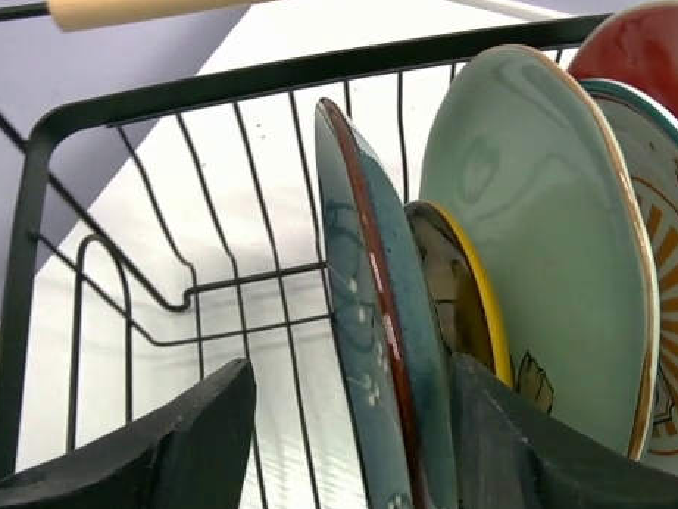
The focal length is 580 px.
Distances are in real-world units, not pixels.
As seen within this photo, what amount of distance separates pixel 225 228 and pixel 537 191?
0.815ft

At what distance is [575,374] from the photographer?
200 mm

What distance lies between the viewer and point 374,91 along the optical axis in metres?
0.473

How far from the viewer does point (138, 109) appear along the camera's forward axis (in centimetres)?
26.4

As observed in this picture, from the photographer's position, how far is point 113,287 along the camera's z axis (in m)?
0.388

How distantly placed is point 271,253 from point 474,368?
0.276 m

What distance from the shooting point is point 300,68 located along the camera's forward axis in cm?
26.7

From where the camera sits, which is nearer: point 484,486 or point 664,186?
point 484,486

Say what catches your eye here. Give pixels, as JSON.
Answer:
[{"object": "dark teal plate", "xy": [384, 381]}]

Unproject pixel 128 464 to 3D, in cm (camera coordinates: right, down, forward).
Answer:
(-2.9, 2.9, 7.9)

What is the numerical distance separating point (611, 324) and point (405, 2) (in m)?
0.440

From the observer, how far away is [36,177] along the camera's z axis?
24.7cm

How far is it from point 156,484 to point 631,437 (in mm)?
141

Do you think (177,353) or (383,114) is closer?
(177,353)

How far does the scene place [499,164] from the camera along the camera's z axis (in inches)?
9.21

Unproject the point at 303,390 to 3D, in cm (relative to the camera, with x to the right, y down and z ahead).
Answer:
(-2.0, 7.9, 33.6)

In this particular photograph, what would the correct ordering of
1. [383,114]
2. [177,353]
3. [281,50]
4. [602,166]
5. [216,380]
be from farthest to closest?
1. [281,50]
2. [383,114]
3. [177,353]
4. [602,166]
5. [216,380]

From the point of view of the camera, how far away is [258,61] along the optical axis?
50.3cm
